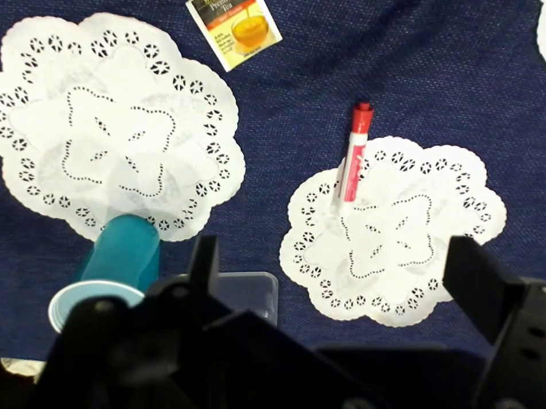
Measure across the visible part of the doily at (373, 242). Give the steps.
True size ≈ 23.8 cm
Endpoints: (307, 290), (484, 164)
Size in pixels = √((484 - 307)² + (290 - 164)²) = 217 px
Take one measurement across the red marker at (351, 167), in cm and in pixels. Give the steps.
True size ≈ 11.4 cm
Endpoints: (343, 211), (365, 102)
Size in pixels = √((365 - 343)² + (211 - 102)²) = 111 px
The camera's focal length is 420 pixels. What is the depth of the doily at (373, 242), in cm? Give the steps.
Depth = focal length · true size / size in pixels = 420 · 23.8 / 217 = 46.1 cm
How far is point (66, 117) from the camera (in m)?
0.39
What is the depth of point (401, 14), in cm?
34.9
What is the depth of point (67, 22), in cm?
34.2
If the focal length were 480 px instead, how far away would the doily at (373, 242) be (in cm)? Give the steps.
Depth = focal length · true size / size in pixels = 480 · 23.8 / 217 = 52.6 cm
